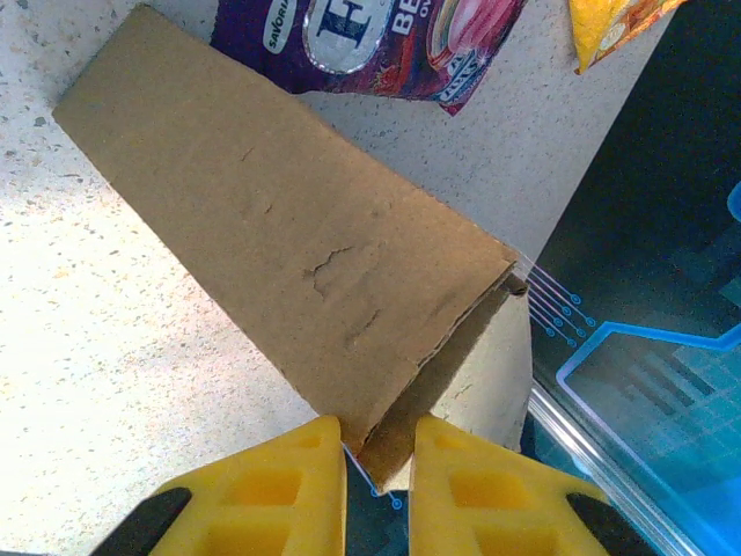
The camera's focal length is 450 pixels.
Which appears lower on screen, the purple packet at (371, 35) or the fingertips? the fingertips
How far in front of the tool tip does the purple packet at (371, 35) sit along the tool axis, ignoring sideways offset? 14.4 centimeters
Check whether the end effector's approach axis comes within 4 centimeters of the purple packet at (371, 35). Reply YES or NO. NO
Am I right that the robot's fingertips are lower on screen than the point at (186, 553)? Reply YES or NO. NO
